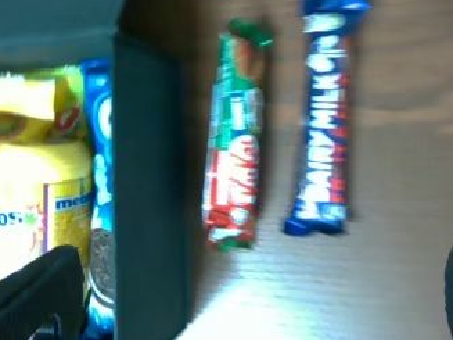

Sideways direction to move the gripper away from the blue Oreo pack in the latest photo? Right.
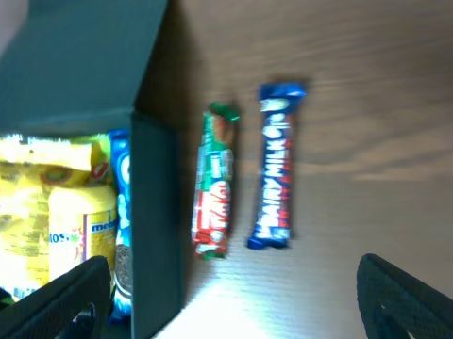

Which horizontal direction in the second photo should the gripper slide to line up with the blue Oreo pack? Left.
